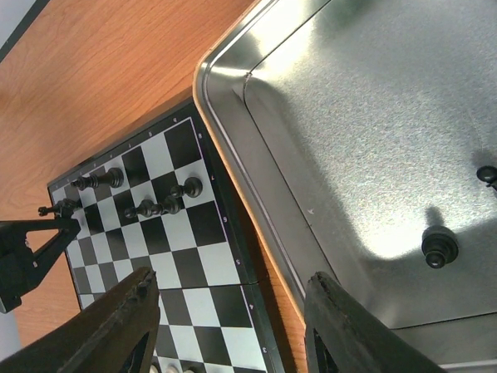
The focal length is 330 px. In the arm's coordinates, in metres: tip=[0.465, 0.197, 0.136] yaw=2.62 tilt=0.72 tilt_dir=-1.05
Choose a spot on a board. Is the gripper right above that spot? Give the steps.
Board: at (215, 327)
Going straight down, the gripper lands at: (362, 203)
Gap right in the picture ≈ -0.102 m
Gap up in the picture ≈ -0.112 m
Picture right, in the arm's axes = (cos(yaw), sin(yaw)) = (cos(2.62), sin(2.62)) = (-0.867, 0.498)
Picture up, in the arm's axes = (-sin(yaw), cos(yaw)) = (-0.498, -0.867)
Move = gap right × picture right + gap up × picture up = -0.102 × (-0.867, 0.498) + (-0.112) × (-0.498, -0.867) = (0.144, 0.046) m
Target = tip + move = (0.465, 0.197) + (0.144, 0.046) = (0.609, 0.243) m
Distance to move = √(0.144² + 0.046²) = 0.151 m
Lined up (within 0.02 m)? 0.151 ≥ 0.02, so no
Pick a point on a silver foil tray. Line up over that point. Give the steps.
Silver foil tray: at (346, 98)
Going straight down, the gripper lands at: (362, 203)
Gap right in the picture ≈ -0.012 m
Gap up in the picture ≈ 0.060 m
Picture right, in the arm's axes = (cos(yaw), sin(yaw)) = (cos(2.62), sin(2.62)) = (-0.867, 0.498)
Picture up, in the arm's axes = (-sin(yaw), cos(yaw)) = (-0.498, -0.867)
Move = gap right × picture right + gap up × picture up = -0.012 × (-0.867, 0.498) + 0.060 × (-0.498, -0.867) = (-0.019, -0.058) m
Target = tip + move = (0.465, 0.197) + (-0.019, -0.058) = (0.446, 0.139) m
Distance to move = √((-0.019)² + (-0.058)²) = 0.061 m
Already lined up (within 0.02 m)? 0.061 ≥ 0.02, so no
